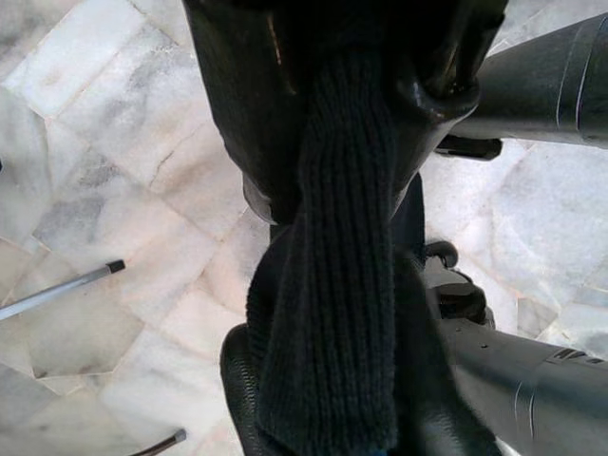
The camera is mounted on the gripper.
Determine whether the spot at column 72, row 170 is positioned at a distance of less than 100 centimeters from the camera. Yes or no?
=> Yes.
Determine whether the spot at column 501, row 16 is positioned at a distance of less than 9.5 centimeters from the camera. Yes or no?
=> Yes.
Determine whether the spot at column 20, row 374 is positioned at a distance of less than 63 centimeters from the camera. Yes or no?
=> No.
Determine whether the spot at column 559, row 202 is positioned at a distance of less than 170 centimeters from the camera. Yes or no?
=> Yes.
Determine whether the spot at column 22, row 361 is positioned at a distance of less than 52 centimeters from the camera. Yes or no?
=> No.
